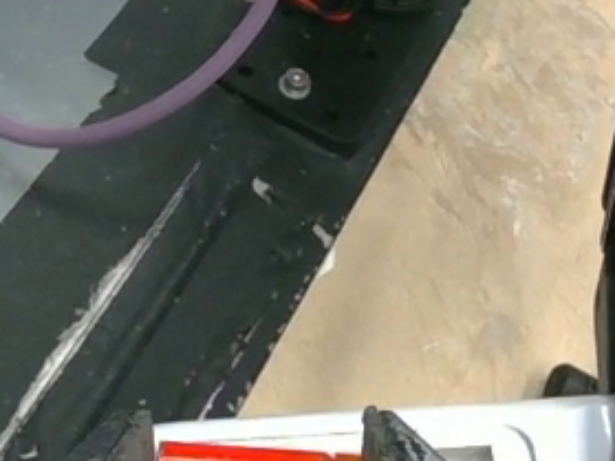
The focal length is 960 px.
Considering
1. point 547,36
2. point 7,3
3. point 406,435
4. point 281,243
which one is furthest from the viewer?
point 547,36

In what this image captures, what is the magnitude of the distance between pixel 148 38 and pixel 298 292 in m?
0.13

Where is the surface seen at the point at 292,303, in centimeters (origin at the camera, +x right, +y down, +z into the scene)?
(-0.6, 2.7, 35.3)

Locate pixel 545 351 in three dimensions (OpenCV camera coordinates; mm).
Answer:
(89, 46, 363)

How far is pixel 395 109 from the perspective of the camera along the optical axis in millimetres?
412

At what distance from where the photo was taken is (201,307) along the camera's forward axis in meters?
0.35

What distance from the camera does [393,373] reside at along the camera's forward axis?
34.6 cm

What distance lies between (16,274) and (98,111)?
78mm

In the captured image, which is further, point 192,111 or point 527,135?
point 527,135

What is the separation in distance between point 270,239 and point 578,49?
0.604 ft

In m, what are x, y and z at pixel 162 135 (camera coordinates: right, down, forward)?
(-0.058, -0.037, 0.380)

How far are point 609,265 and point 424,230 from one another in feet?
0.62

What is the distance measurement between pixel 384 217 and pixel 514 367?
76mm

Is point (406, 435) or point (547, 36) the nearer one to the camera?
point (406, 435)

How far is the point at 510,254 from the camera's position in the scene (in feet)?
1.26

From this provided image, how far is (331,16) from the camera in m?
0.42

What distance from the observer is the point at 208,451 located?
146 millimetres

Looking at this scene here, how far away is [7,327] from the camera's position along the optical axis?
0.33 meters

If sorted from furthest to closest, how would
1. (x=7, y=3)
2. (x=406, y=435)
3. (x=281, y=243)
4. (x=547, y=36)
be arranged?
(x=547, y=36) → (x=7, y=3) → (x=281, y=243) → (x=406, y=435)

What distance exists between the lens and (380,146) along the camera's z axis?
1.315ft

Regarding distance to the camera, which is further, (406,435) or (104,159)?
(104,159)

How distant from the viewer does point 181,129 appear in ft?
1.26

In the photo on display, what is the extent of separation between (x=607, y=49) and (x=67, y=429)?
11.83 inches
